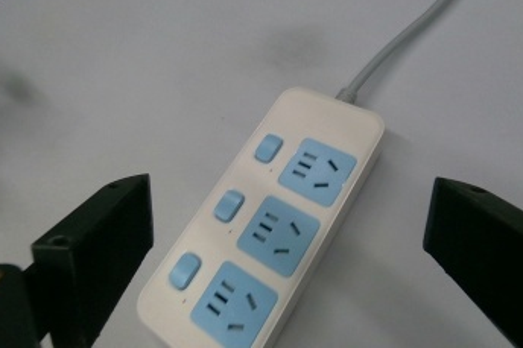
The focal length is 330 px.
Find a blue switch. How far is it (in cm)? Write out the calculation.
Position in the image: (184, 269)
Edge pixels: (173, 286), (195, 255)
Size in pixels = √((195 - 173)² + (286 - 255)²) = 38 px
True size ≈ 1.9 cm
Distance = focal length · true size / size in pixels = 330 · 1.9 / 38 = 16.5 cm
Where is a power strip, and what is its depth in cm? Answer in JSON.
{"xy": [222, 291], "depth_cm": 16.6}
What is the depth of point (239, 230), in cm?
18.0
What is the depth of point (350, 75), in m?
0.248
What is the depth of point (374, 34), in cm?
26.1
